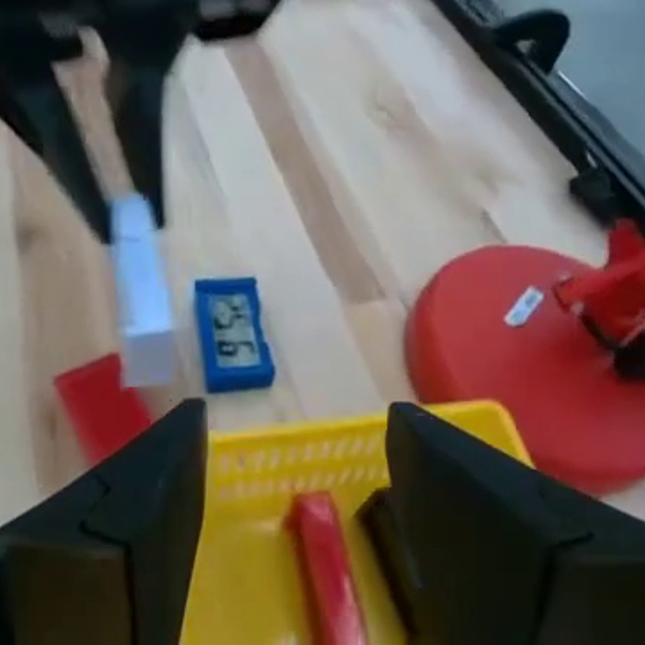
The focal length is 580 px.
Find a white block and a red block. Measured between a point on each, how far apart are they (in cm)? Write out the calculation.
White block: at (138, 262), depth ≈ 20.0 cm
Red block: at (106, 409), depth ≈ 27.0 cm
Gap across the image ≈ 6.7 cm
Depth gap = 27.0 - 20.0 = 7.0 cm
Distance = √(gap across the image² + depth gap²) = √(6.7² + 7.0²) = 9.7 cm
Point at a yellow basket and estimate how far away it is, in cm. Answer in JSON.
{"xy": [276, 463], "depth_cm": 24.0}
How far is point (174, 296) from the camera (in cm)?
33.2
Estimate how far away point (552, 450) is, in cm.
27.2
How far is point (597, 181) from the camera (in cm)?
40.6
